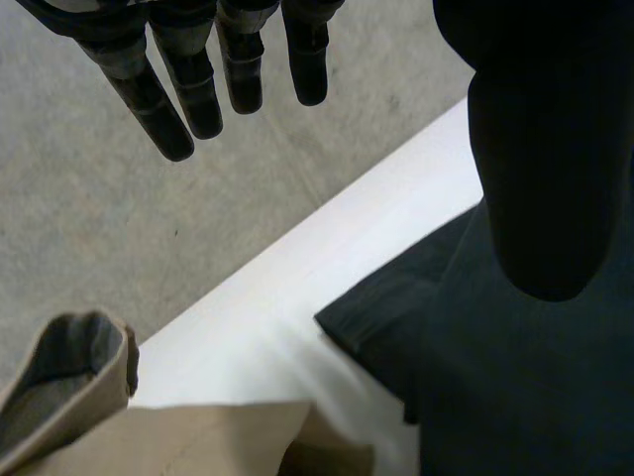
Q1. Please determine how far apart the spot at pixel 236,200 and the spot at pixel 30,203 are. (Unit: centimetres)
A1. Looks like 25.7 centimetres.

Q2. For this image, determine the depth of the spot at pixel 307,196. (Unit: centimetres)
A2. Depth: 63.3 centimetres.

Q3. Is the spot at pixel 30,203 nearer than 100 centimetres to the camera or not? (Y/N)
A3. Y.

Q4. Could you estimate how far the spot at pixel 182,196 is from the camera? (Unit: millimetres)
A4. Roughly 549 millimetres from the viewpoint.

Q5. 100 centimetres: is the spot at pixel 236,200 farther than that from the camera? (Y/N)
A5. N.

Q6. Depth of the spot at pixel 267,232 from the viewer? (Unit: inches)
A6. Its depth is about 24.1 inches.

